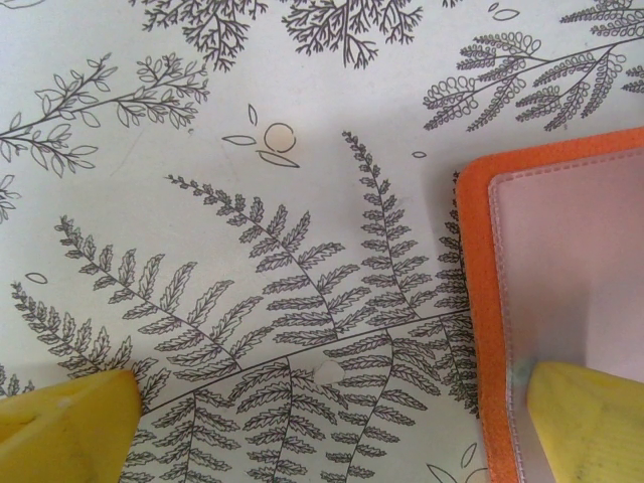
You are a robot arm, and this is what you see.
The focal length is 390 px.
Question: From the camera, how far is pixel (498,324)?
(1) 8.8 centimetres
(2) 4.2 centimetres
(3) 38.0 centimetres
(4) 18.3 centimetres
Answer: (1) 8.8 centimetres

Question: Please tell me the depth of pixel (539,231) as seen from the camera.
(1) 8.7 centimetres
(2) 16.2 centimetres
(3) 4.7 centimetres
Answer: (1) 8.7 centimetres

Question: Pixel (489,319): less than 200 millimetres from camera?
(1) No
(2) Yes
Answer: (2) Yes

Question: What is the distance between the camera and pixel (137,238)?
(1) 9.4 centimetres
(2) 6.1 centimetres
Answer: (1) 9.4 centimetres

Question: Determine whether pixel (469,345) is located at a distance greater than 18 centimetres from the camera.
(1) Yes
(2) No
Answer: (2) No

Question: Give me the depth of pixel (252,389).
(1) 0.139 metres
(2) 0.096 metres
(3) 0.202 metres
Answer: (2) 0.096 metres

